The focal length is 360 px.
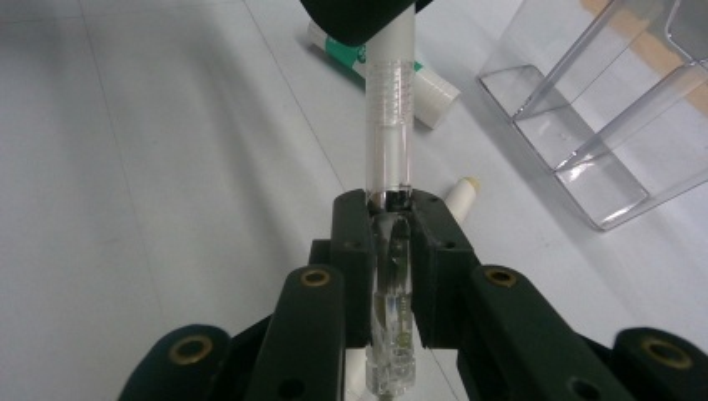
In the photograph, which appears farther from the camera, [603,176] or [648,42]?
[603,176]

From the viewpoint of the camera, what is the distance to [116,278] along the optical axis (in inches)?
5.52

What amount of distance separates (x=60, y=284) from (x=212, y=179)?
69mm

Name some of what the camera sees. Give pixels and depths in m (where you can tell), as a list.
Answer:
- green label [346, 54]
- slim pen-like tube [389, 107]: 0.095 m

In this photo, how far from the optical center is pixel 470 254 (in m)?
0.074

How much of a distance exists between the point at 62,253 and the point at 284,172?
95 millimetres

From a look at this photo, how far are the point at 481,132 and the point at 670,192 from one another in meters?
0.095

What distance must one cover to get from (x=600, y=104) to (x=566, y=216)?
0.062m

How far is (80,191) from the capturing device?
15.4cm

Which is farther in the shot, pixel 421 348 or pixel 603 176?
pixel 603 176

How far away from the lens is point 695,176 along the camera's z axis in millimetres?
153

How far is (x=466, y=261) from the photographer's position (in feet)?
0.242

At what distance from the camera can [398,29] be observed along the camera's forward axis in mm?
92

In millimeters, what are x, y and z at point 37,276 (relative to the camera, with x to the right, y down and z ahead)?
(-118, 29, 135)

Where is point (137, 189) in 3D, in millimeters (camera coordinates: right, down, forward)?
(-95, -5, 160)

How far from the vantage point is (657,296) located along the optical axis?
189 millimetres

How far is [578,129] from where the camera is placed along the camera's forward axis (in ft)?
0.632
